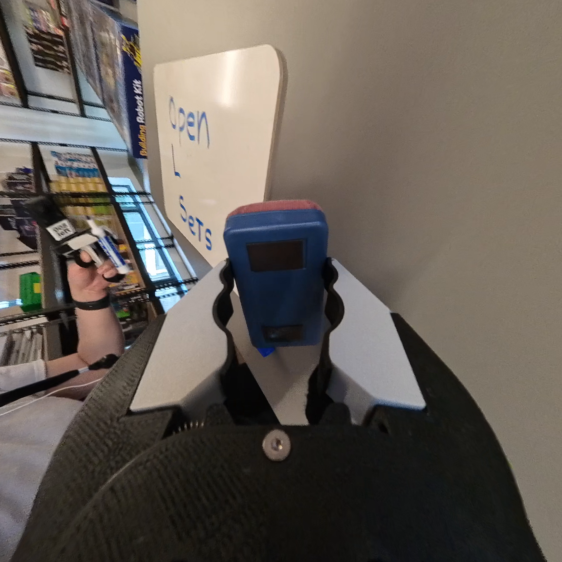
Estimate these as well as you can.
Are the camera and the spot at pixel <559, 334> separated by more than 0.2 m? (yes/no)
No.
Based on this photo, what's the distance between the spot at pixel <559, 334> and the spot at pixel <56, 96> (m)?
The actual distance between the spot at pixel <559, 334> and the spot at pixel <56, 96> is close to 4.935 m.
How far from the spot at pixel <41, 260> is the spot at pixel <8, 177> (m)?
A straight line from the spot at pixel <8, 177> to the spot at pixel <41, 260> would be 1.356 m long.
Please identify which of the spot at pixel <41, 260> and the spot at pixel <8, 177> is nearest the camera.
Between the spot at pixel <41, 260> and the spot at pixel <8, 177>, the lens is nearest to the spot at pixel <41, 260>.
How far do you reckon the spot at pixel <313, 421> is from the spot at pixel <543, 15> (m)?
Measured in 3D, the distance from the spot at pixel <313, 421> to the spot at pixel <543, 15> is 0.277 m.
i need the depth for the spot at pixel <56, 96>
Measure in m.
The spot at pixel <56, 96> is at a depth of 3.099 m.
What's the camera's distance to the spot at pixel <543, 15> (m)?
The distance between the lens and the spot at pixel <543, 15> is 0.077 m.
